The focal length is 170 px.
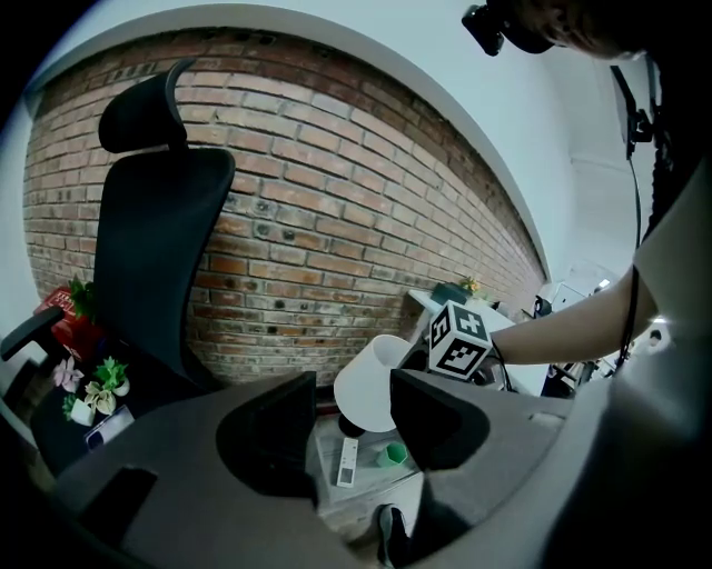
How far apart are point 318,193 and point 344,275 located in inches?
11.16

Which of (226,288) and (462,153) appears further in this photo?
(462,153)

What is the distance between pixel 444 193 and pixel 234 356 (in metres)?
1.093

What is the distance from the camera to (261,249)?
460 millimetres

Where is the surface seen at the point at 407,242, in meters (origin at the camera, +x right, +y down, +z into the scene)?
(0.207, -0.173, 0.642)

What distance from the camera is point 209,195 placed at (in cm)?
20.9

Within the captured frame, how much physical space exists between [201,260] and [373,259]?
0.567 m

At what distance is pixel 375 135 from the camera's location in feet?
1.385

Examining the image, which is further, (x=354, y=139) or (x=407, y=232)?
(x=407, y=232)

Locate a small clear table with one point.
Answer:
(327,443)

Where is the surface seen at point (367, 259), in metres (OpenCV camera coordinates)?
(0.045, -0.099, 0.610)

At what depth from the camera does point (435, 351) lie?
0.211 meters

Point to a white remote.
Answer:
(347, 461)

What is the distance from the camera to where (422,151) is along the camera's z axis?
494 millimetres

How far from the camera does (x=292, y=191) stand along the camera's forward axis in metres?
0.423

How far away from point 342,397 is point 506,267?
1.533 meters

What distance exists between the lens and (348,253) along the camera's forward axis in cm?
57.2

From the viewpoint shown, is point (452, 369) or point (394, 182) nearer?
point (452, 369)

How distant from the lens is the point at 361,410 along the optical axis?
1.095 feet
